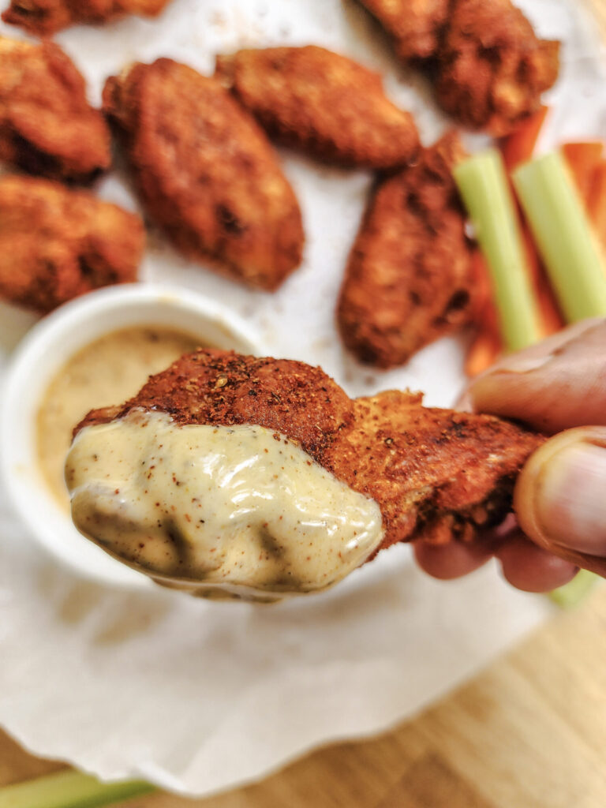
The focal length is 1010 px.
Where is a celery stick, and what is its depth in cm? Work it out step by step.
Location: (500, 244)
Edge pixels: (477, 155), (526, 346)
Size in the image = sqrt((526 - 477)^2 + (346 - 155)^2) = 197 px
True size: about 5.4 cm
Depth = focal length * true size / size in the image = 1010 * 5.4 / 197 = 27.7 cm
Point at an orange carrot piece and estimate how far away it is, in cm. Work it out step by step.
Location: (523, 139)
Edge pixels: (505, 166), (545, 106)
Size in the image = sqrt((545 - 505)^2 + (166 - 106)^2) = 72 px
True size: about 2.1 cm
Depth = focal length * true size / size in the image = 1010 * 2.1 / 72 = 29.5 cm
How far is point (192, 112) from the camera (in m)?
0.260
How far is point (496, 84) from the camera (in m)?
0.277
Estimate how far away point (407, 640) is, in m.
0.280
